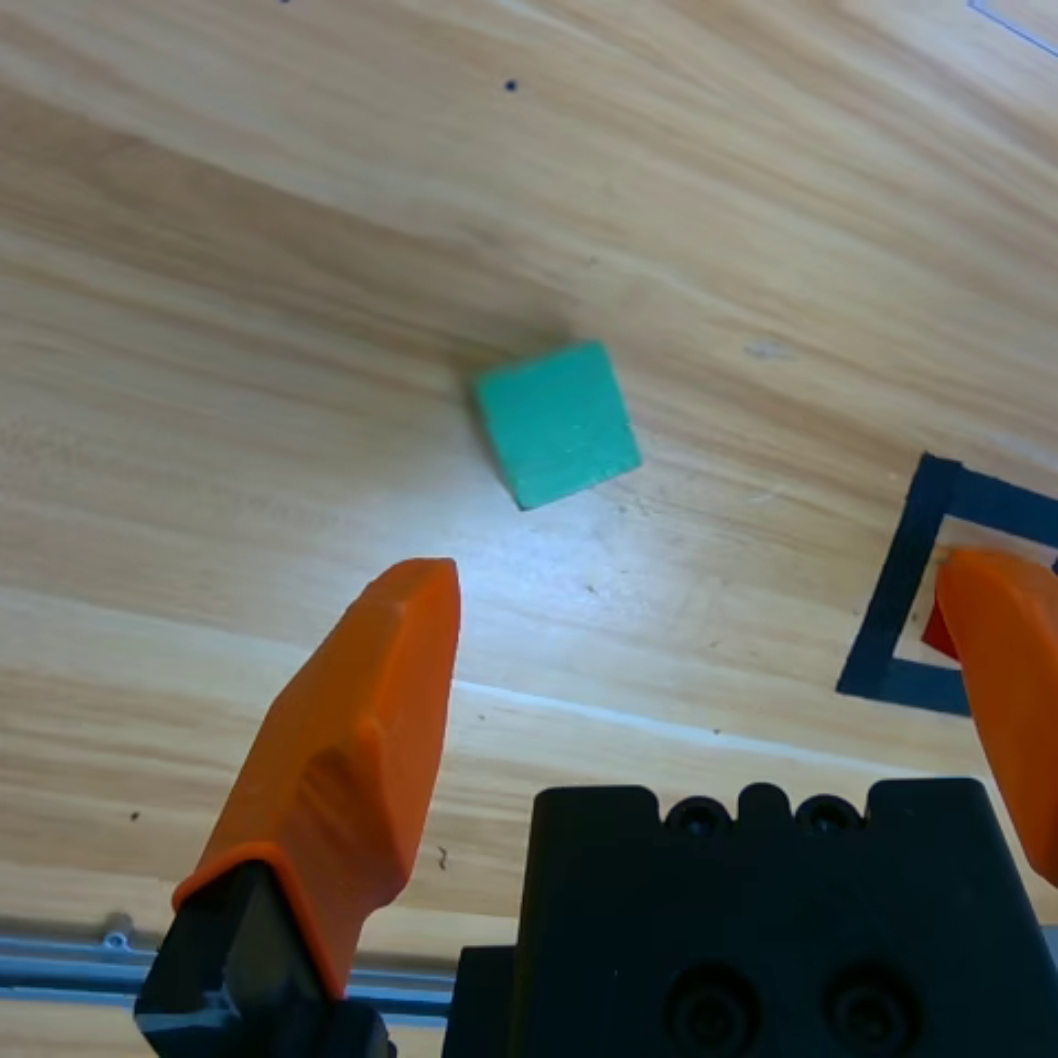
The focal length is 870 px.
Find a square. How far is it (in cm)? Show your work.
Position in the image: (552, 408)
Endpoints: (537, 360), (580, 490)
Apparent size = √((580 − 537)² + (490 − 360)²) = 137 px
Physical size ≈ 4.0 cm
Distance from the camera = focal length × physical size ÷ apparent size = 870 × 4.0 ÷ 137 = 25.4 cm
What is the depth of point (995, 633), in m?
0.12
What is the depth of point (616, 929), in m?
0.07
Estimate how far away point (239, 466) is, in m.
0.27
